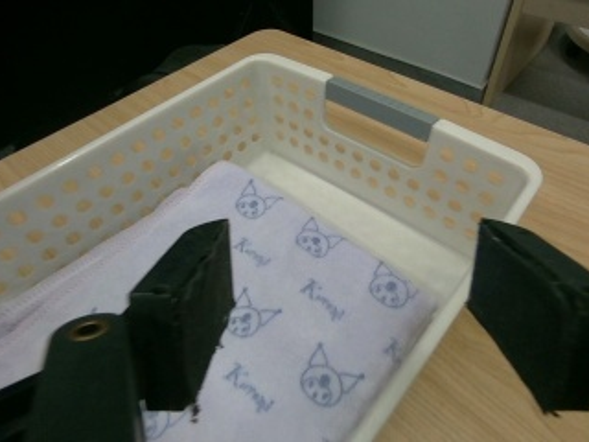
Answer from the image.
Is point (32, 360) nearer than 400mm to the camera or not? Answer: yes
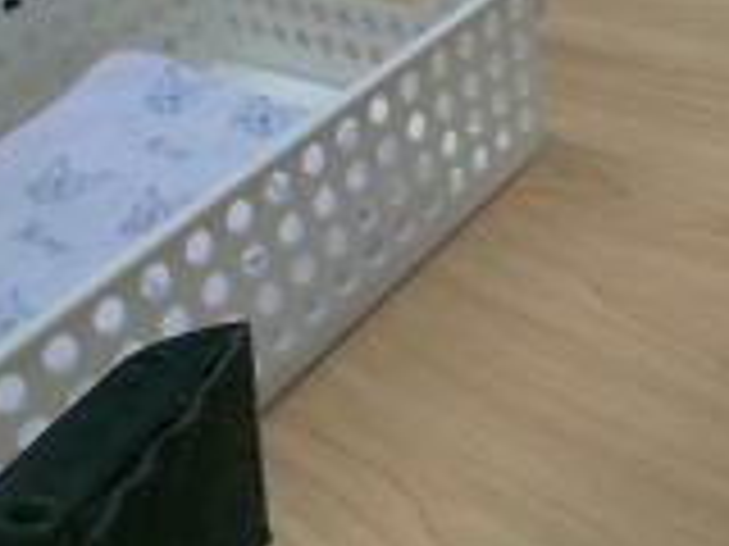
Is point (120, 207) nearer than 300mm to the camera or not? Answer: no
